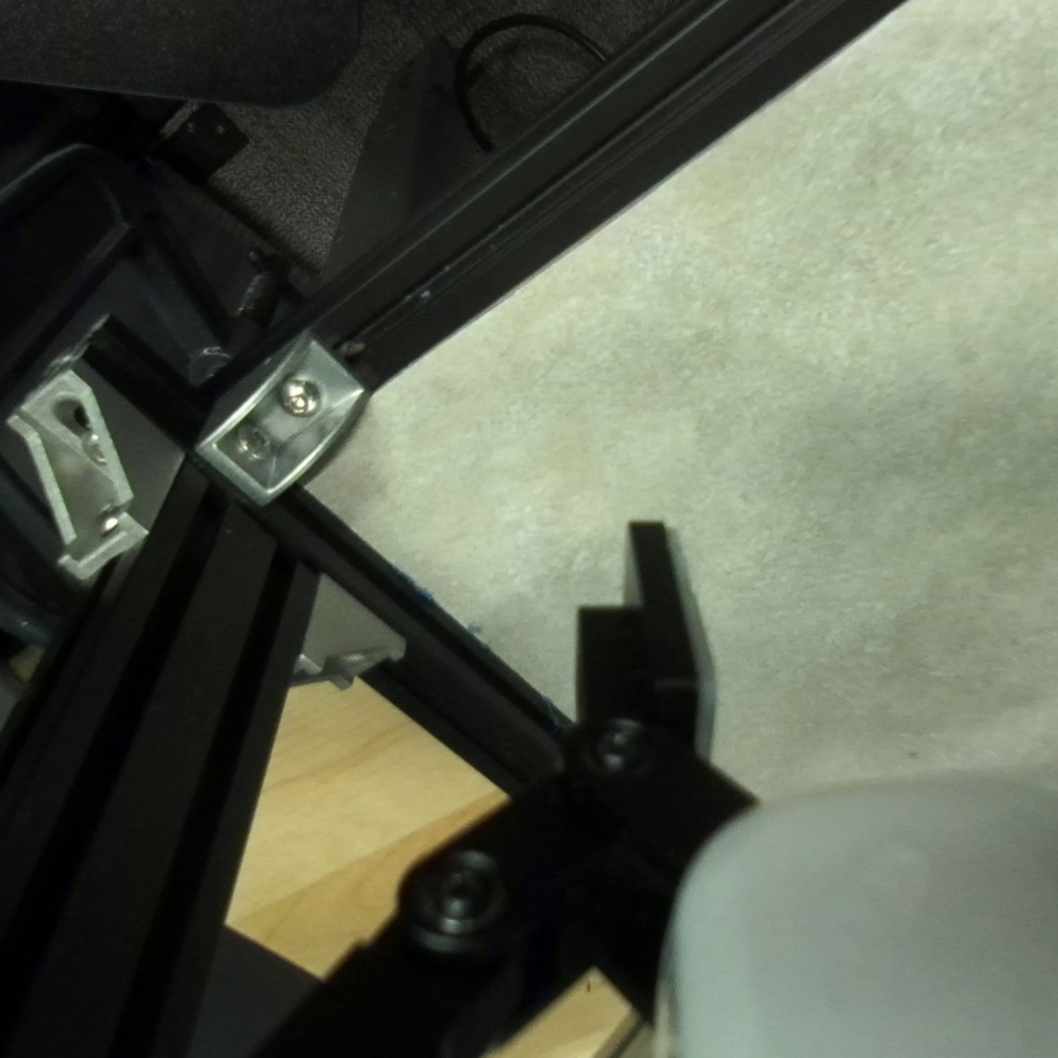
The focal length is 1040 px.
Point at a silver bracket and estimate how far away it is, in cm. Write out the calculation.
Pixel: (283, 412)
Endpoints: (222, 473), (339, 365)
Span in pixels = √((339 - 222)² + (473 - 365)²) = 159 px
Actual span ≈ 3.4 cm
Depth = focal length × actual span / span in pixels = 1040 × 3.4 / 159 = 22.2 cm
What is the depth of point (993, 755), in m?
0.31
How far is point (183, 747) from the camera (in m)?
0.18
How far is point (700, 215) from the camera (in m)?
0.21
